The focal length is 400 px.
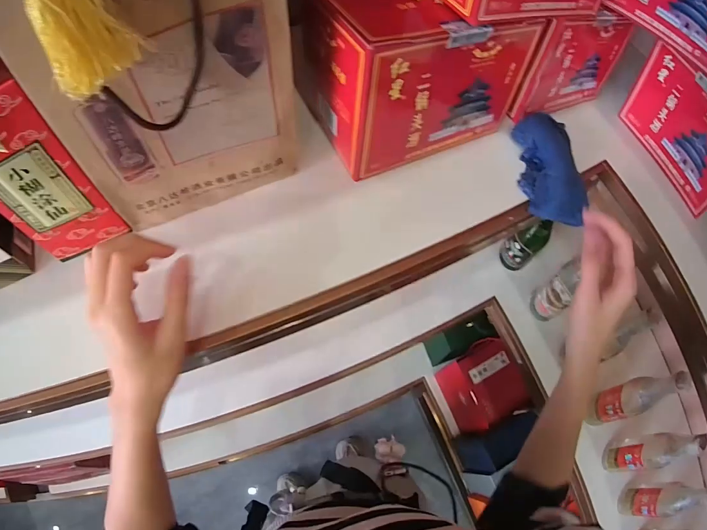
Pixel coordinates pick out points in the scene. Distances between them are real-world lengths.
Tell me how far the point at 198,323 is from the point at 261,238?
0.088 meters

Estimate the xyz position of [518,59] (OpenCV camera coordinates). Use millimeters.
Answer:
(155, -175, 297)

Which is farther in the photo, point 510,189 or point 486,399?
point 486,399

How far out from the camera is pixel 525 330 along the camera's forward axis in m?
0.739

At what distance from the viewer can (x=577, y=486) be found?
0.582 meters

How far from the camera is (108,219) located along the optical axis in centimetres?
28.1

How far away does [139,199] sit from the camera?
11.10 inches

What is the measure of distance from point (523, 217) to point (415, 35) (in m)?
0.204

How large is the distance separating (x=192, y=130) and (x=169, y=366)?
0.160 metres

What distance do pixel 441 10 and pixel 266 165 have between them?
19.1 centimetres

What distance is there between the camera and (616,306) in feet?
0.881

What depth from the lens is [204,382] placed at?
71.3 centimetres

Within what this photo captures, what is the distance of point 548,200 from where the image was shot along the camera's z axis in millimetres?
339

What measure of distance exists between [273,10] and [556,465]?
17.13 inches

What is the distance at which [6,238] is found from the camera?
248mm

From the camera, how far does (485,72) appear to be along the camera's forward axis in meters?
0.294

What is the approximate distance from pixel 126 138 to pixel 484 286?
689 millimetres

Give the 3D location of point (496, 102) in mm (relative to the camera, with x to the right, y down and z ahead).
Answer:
(144, -150, 341)

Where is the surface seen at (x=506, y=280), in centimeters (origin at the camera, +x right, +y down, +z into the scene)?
(31.4, 3.5, 76.5)
